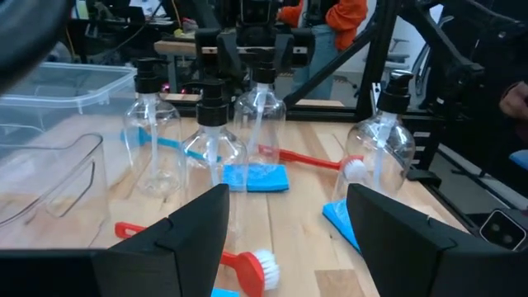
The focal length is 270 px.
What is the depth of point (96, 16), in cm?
336.2
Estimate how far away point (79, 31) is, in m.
3.346
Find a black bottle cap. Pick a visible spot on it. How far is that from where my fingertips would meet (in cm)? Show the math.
Where the fingertips would meet: pixel (290, 197), depth ≈ 11.0 cm
Black bottle cap: pixel (394, 97), depth ≈ 26.3 cm
Ahead = object depth - fingertip depth = 26.3 - 11.0 = 15.3 cm
Right of the fingertips ≈ 11.7 cm
Down from the fingertips ≈ -7.2 cm
Straight-line distance = sqrt(ahead^2 + right^2 + down^2) = sqrt(15.3^2 + 11.7^2 + (-7.2)^2) = 20.6 cm
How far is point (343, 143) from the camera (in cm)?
58.0
